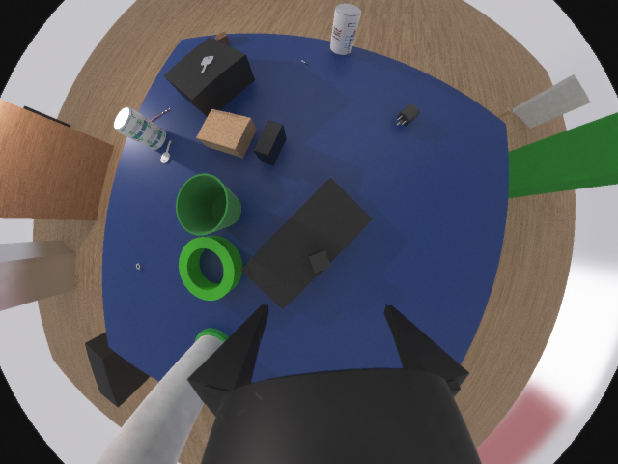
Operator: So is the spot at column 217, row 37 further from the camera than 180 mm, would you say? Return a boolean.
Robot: True
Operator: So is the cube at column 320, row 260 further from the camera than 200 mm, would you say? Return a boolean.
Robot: True
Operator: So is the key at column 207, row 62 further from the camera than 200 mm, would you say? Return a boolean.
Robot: True
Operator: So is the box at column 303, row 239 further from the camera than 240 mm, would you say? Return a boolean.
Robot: True
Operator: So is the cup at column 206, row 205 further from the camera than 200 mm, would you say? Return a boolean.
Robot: True
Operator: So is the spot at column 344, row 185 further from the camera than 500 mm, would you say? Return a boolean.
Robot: False
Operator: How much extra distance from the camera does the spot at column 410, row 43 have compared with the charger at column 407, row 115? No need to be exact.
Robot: 952 mm.
